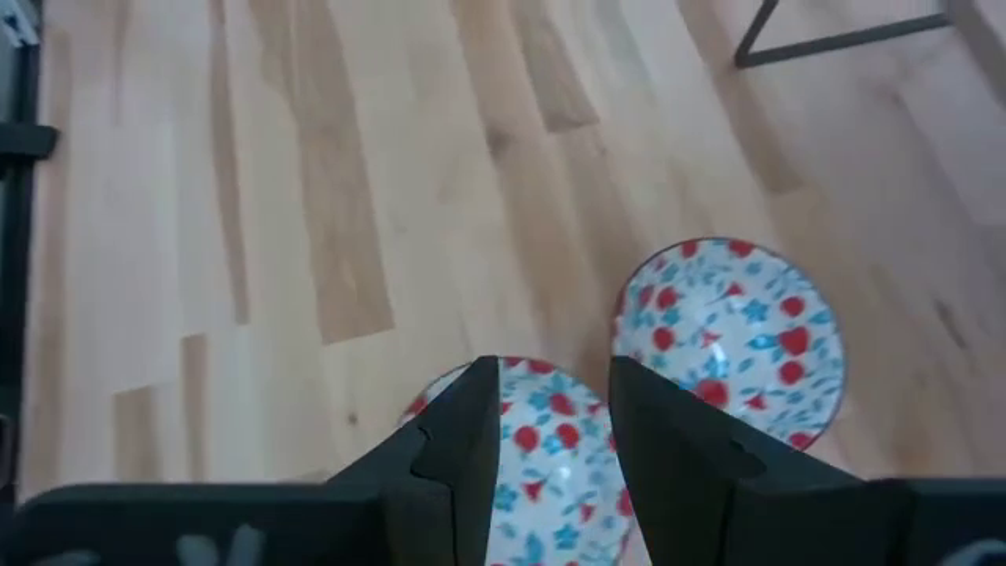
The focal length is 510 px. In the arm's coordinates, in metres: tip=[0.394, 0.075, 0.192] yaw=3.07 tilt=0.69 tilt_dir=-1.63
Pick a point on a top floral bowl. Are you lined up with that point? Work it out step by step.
Top floral bowl: at (725, 316)
Going straight down, the gripper lands at: (529, 429)
Offset right in the image ≈ 0.120 m
Offset up in the image ≈ 0.066 m
Image right, in the arm's axes = (cos(yaw), sin(yaw)) = (cos(3.07), sin(3.07)) = (-0.997, 0.072)
Image up, in the arm's axes = (-sin(yaw), cos(yaw)) = (-0.072, -0.997)
Move = offset right · image right + offset up · image up = 0.120 · (-0.997, 0.072) + 0.066 · (-0.072, -0.997) = (-0.124, -0.057) m
New position = tip + move = (0.394, 0.075) + (-0.124, -0.057) = (0.270, 0.018) m
Distance to move = √((-0.124)² + (-0.057)²) = 0.136 m
Lined up (within 0.02 m)? 0.136 ≥ 0.02, so no
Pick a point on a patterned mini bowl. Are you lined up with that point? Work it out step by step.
Patterned mini bowl: at (563, 521)
Going straight down, the gripper lands at: (529, 429)
Offset right in the image ≈ 0.018 m
Offset up in the image ≈ -0.048 m
Image right, in the arm's axes = (cos(yaw), sin(yaw)) = (cos(3.07), sin(3.07)) = (-0.997, 0.072)
Image up, in the arm's axes = (-sin(yaw), cos(yaw)) = (-0.072, -0.997)
Move = offset right · image right + offset up · image up = 0.018 · (-0.997, 0.072) + (-0.048) · (-0.072, -0.997) = (-0.014, 0.049) m
New position = tip + move = (0.394, 0.075) + (-0.014, 0.049) = (0.380, 0.124) m
Distance to move = √((-0.014)² + 0.049²) = 0.051 m
Lined up (within 0.02 m)? 0.051 ≥ 0.02, so no
